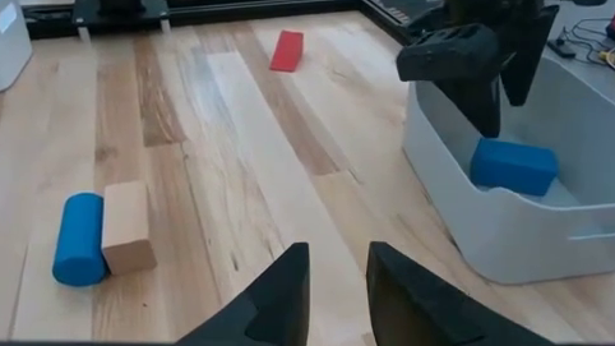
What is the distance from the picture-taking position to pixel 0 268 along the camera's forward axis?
272mm

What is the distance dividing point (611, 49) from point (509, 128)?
10.479ft

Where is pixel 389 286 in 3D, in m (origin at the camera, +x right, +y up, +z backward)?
(0.017, -0.023, -0.084)

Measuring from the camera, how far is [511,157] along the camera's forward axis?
34.3 centimetres

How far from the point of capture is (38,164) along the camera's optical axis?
35.8cm

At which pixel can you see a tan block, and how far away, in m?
[126, 225], 0.269 m

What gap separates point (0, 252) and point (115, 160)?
0.116 meters

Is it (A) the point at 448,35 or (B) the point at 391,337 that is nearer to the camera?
(B) the point at 391,337

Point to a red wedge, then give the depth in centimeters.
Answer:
(287, 51), 52.6 centimeters

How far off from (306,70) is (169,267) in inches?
12.64

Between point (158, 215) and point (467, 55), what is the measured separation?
0.243m

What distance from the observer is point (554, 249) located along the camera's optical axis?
0.258 m

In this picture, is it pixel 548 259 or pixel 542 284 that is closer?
pixel 548 259

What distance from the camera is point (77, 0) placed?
0.597m

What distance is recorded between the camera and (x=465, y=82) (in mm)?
308

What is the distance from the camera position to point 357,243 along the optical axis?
306 millimetres

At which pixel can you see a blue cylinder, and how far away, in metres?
(78, 239), 0.259 metres

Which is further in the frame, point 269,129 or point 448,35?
point 269,129

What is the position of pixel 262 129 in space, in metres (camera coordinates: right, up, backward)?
(-0.045, 0.043, -0.416)

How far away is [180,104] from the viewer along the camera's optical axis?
445 mm
